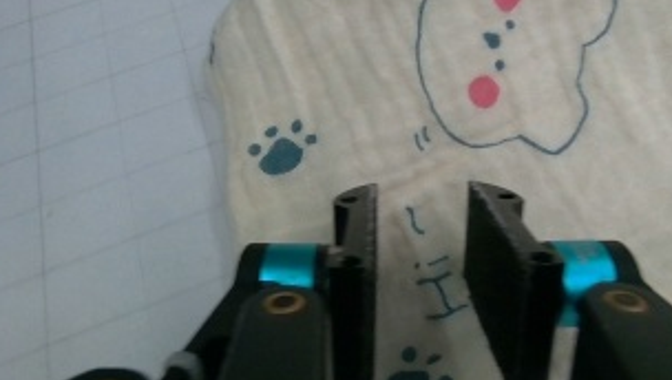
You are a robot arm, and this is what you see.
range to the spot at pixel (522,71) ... 5 in
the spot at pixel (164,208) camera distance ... 5 in
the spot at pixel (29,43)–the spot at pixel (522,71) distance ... 6 in
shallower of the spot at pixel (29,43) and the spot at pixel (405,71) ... The spot at pixel (405,71)
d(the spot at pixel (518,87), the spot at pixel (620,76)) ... 1 in
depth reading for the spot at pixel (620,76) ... 5 in
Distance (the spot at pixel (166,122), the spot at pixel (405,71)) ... 3 in
